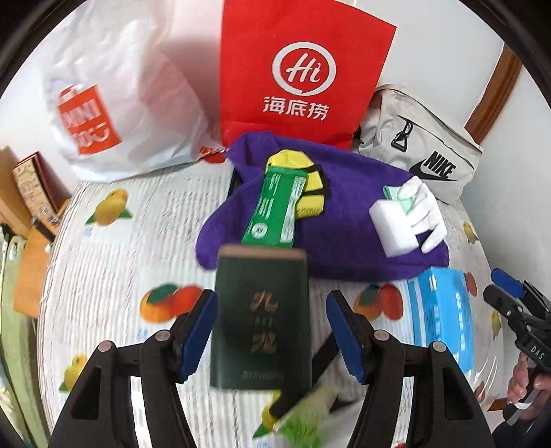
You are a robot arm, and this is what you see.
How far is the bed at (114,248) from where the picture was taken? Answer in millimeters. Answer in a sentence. It's about 217 millimetres away.
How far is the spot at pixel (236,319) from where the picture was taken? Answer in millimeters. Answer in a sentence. It's about 150 millimetres away.
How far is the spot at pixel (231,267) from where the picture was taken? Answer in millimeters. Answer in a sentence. It's about 170 millimetres away.
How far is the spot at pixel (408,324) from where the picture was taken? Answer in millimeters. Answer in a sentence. It's about 231 millimetres away.
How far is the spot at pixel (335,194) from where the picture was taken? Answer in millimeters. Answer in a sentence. It's about 311 millimetres away.
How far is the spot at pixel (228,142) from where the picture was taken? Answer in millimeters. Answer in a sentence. It's about 327 millimetres away.
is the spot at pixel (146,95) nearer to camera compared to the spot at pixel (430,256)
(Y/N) Y.
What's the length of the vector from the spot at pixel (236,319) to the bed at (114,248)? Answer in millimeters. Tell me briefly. ~195 millimetres
